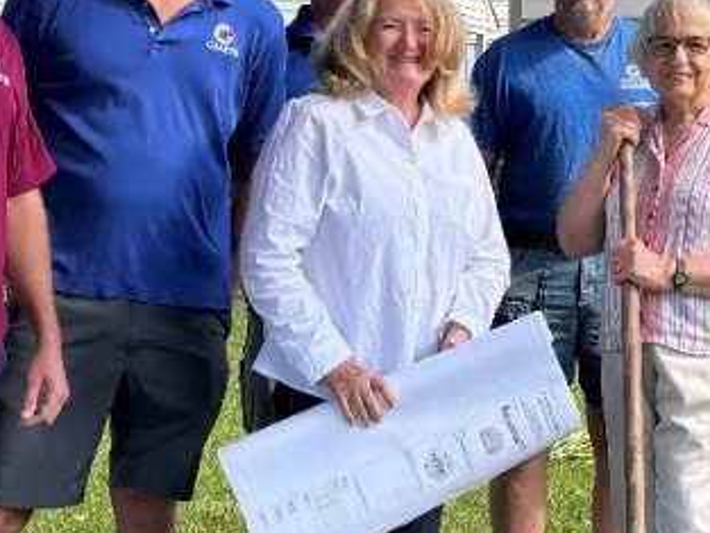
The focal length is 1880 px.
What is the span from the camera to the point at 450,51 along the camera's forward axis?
3986mm

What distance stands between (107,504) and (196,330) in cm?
343

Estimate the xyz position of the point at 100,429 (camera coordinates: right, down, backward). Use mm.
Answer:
(-562, 362, -4278)

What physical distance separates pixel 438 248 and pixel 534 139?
1086 millimetres

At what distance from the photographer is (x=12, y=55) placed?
3.70 meters

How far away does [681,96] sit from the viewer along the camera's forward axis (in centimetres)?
429

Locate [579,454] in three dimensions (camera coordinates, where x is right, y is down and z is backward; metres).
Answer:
(0.98, 0.82, -8.17)

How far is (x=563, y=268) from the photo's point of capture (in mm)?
5026

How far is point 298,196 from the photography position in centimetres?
389

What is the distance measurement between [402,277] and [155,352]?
0.65 m

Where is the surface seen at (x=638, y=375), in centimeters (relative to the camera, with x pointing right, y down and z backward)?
(62, 24, -411)

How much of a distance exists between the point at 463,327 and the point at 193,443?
71 cm

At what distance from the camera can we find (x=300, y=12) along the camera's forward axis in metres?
5.27

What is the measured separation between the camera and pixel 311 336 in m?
3.84

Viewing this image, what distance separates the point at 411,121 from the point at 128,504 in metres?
1.11

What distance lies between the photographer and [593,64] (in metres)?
5.02

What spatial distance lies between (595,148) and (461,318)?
33.4 inches

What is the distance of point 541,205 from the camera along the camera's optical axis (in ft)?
16.5
